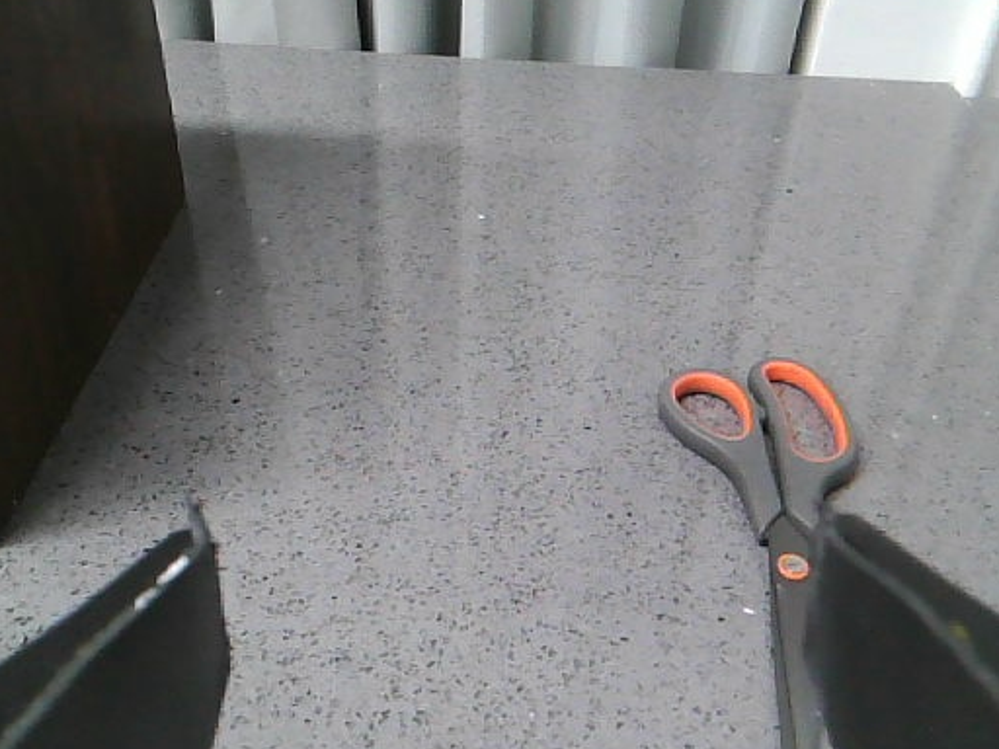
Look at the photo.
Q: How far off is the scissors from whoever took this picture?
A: Around 36.6 centimetres.
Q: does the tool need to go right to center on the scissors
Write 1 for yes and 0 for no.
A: 1
